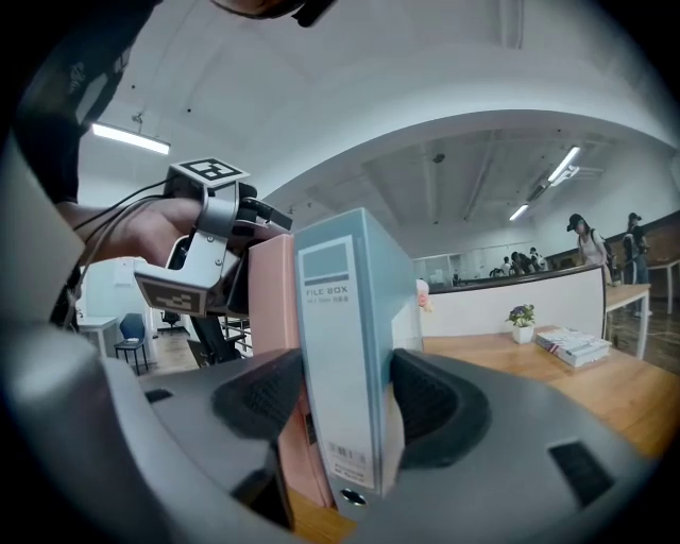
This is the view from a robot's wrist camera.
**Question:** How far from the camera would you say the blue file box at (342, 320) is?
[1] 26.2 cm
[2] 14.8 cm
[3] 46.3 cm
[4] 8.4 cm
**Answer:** 4

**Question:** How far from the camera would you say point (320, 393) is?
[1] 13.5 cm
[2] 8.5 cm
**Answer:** 2

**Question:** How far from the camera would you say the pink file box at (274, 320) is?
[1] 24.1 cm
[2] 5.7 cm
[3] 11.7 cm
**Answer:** 3

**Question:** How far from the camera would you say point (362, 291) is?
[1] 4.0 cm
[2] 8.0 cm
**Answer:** 2

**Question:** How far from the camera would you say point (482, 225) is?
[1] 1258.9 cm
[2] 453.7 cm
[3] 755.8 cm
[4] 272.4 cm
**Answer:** 2

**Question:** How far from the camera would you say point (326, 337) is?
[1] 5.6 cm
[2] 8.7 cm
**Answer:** 2

